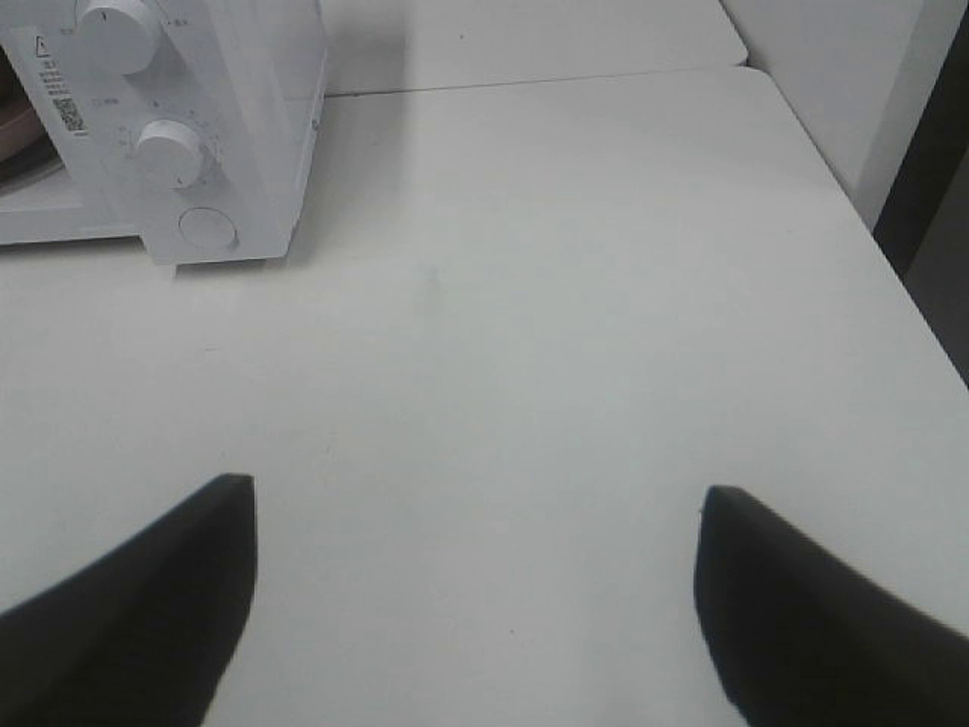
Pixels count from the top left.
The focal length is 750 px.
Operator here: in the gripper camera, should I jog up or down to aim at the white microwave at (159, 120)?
Up

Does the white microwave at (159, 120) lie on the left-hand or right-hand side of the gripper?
Left

